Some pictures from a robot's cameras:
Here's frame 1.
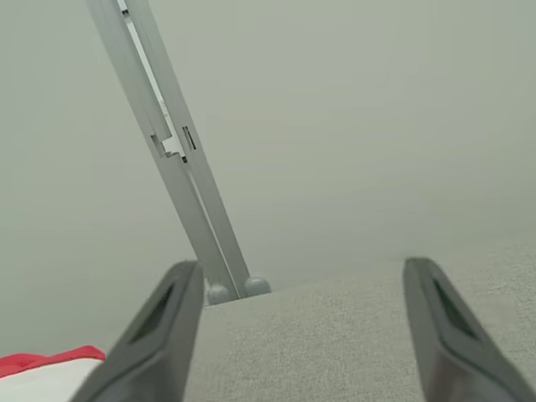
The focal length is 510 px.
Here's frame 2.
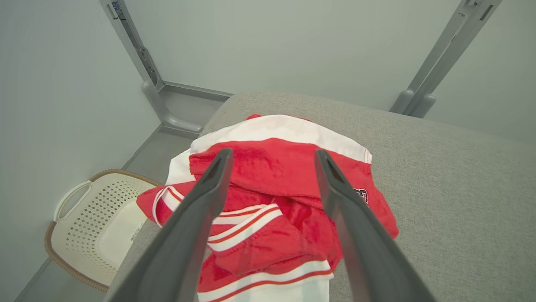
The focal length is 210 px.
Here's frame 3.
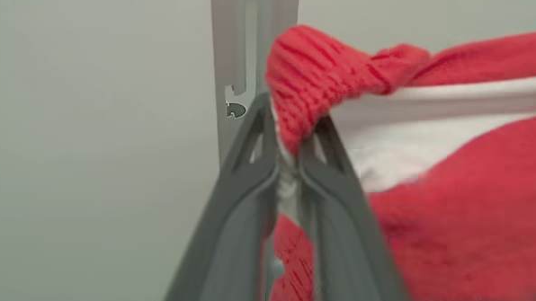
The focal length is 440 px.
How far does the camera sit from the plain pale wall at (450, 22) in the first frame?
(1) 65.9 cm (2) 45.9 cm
(1)
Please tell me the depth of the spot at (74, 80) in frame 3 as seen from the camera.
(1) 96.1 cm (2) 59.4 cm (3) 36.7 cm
(3)
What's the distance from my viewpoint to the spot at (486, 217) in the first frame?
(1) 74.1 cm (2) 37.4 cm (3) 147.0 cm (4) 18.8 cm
(1)
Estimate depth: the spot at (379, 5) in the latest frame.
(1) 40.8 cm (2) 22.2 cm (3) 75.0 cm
(1)
